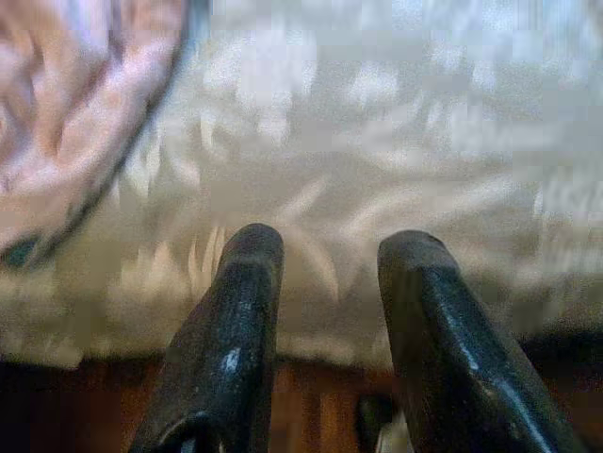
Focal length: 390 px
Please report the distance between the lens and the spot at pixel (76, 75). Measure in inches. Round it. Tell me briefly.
Close to 11in.
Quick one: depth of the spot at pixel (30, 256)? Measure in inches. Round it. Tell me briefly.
About 11in.
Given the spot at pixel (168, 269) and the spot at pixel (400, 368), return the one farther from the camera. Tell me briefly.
the spot at pixel (168, 269)
